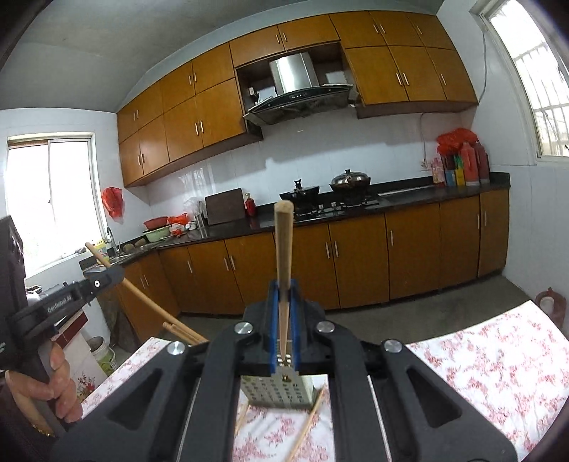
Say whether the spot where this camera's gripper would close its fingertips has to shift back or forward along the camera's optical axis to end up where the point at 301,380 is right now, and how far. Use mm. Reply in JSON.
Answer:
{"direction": "forward", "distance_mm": 149}

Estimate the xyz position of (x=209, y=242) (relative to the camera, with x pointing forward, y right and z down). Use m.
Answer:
(1.588, -0.559, 0.082)

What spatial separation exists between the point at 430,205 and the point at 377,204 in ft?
1.201

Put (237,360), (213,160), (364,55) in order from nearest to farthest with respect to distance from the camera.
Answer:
(237,360), (364,55), (213,160)

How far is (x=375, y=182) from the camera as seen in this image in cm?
173.7

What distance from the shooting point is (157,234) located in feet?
6.656

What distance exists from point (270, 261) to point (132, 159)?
1832 mm

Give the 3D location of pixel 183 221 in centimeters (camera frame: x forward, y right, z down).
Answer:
(214.4, -106.1, -10.6)

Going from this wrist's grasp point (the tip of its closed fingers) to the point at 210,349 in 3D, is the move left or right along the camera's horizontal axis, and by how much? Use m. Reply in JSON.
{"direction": "left", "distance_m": 0.026}

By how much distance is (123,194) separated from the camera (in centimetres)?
195.2

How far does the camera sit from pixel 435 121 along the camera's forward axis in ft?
4.742

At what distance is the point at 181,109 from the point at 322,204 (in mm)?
1485

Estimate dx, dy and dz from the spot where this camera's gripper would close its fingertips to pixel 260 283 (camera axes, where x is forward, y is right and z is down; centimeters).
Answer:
(145.2, -17.2, 34.3)

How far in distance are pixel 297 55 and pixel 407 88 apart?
2.931 ft

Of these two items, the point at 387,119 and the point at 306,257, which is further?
the point at 387,119

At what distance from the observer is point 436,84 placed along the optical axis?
42.56 inches

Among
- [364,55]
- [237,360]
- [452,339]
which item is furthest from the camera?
[364,55]

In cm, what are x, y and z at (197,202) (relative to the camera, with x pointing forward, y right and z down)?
(211.1, -88.7, -30.4)

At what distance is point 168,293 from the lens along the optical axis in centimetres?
177.8

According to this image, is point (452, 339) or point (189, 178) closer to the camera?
point (452, 339)

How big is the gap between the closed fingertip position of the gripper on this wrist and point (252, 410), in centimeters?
36.5

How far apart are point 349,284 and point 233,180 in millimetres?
1406

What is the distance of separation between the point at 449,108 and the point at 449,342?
1953mm

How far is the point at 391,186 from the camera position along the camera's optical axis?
169.9 centimetres

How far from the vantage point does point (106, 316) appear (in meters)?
1.412

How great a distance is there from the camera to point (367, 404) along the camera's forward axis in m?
0.042

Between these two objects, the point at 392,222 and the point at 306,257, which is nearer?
the point at 392,222
